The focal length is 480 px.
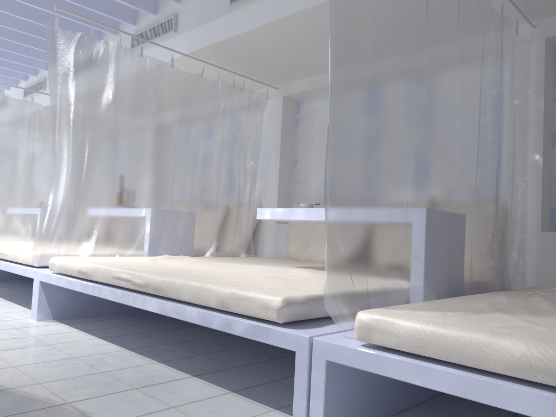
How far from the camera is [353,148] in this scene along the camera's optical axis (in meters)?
1.61

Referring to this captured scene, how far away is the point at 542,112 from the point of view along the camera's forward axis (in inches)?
115

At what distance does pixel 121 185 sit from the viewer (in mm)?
3384

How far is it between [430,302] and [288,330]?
50cm

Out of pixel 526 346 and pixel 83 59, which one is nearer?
pixel 526 346

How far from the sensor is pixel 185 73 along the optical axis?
381 centimetres

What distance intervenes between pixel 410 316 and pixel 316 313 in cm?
45

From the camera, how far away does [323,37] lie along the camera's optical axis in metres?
3.38

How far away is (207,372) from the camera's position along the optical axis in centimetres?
205

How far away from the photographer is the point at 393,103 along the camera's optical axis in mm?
1779

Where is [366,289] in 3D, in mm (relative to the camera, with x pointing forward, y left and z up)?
(1592, -294, -267)

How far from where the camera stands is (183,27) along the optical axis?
3895 mm

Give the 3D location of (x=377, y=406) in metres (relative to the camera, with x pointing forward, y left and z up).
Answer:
(1.60, -0.33, -0.66)

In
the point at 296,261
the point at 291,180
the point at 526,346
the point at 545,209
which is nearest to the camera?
the point at 526,346

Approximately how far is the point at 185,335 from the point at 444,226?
156 centimetres

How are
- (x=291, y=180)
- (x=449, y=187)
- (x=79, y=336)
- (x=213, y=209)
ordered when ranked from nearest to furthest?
(x=449, y=187) < (x=79, y=336) < (x=213, y=209) < (x=291, y=180)

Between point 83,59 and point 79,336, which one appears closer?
point 79,336

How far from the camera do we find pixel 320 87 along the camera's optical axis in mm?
4160

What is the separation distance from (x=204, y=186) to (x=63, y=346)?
5.90ft

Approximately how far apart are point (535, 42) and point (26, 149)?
4.67 metres

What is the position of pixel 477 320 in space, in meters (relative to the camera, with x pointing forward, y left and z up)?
(1.27, -0.53, -0.30)

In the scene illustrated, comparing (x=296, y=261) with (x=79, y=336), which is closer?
(x=79, y=336)

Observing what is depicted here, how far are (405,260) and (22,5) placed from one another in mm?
4311
